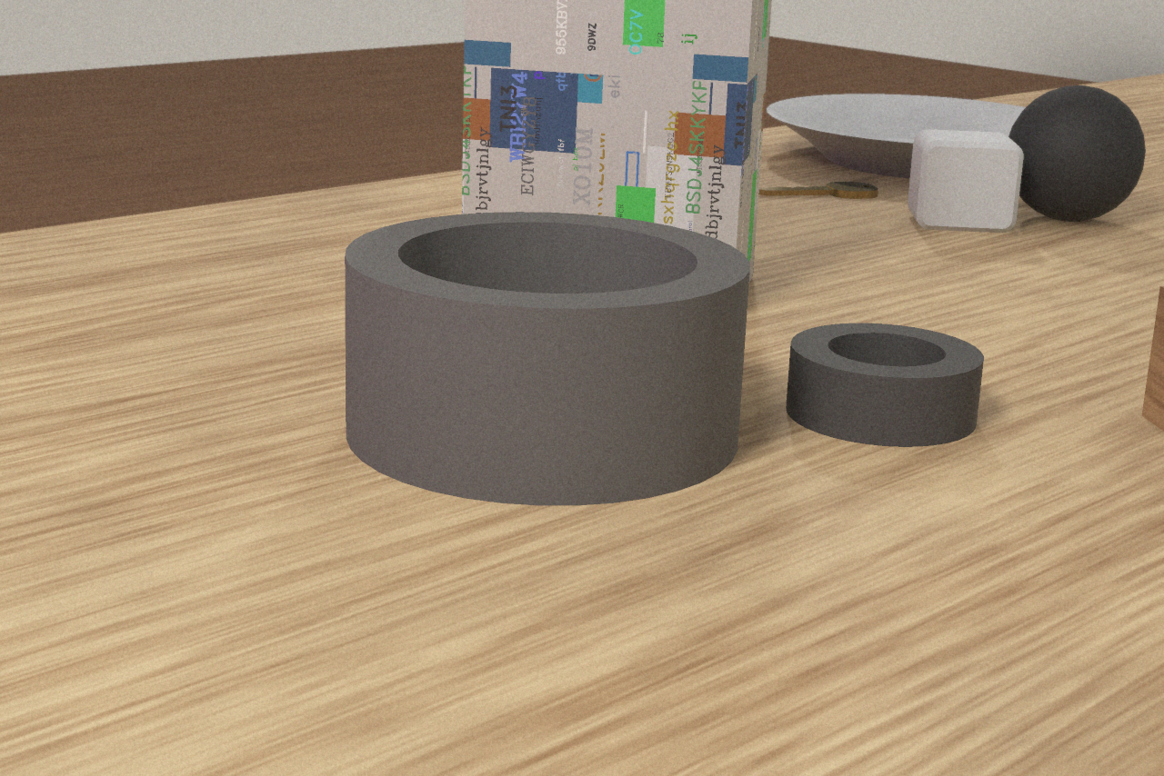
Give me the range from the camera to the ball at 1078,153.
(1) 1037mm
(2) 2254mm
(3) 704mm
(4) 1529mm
(3) 704mm
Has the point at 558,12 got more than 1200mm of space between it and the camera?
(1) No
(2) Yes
(1) No
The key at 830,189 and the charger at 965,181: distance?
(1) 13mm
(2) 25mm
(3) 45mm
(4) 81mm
(4) 81mm
